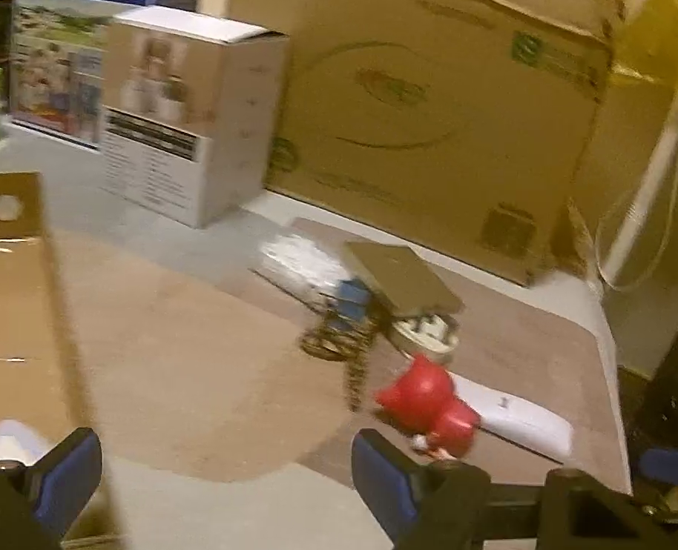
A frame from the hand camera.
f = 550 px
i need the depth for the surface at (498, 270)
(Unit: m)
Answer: 0.588
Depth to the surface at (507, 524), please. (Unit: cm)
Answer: 9.1
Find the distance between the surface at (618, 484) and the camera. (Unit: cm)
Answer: 37.1
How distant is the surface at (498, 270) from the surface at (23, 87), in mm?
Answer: 609
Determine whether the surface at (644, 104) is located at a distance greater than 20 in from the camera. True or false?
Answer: true
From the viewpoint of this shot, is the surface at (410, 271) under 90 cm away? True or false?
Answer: true
